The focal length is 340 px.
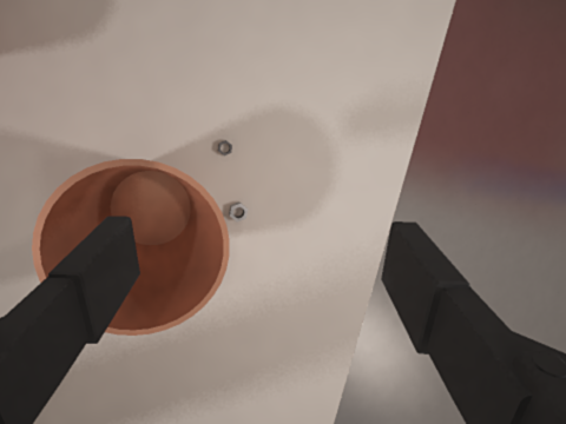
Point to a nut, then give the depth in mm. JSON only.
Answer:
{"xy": [238, 217], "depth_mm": 261}

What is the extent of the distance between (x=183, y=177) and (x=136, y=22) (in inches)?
5.19

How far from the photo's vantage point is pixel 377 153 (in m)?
0.288

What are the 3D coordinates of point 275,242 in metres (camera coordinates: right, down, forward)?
(-0.007, 0.024, 0.279)

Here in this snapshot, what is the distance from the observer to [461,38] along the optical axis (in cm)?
118.3

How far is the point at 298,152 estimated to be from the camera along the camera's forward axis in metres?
0.268

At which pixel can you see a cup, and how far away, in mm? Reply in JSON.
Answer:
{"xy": [162, 237], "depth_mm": 248}

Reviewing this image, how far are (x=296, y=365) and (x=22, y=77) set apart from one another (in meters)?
0.305

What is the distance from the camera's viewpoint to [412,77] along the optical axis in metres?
0.281

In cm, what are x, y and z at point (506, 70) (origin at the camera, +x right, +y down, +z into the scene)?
(77.9, -49.9, 126.3)

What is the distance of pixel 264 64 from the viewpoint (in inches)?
9.64

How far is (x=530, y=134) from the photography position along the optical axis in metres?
1.360

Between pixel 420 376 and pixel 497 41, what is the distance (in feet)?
4.315

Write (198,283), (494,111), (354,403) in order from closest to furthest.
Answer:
(198,283) < (494,111) < (354,403)

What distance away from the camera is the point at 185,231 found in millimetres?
245

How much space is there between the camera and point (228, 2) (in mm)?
229

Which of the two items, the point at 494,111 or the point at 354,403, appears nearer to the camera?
the point at 494,111

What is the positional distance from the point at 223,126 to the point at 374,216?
14.8 cm

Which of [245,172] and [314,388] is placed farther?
[314,388]
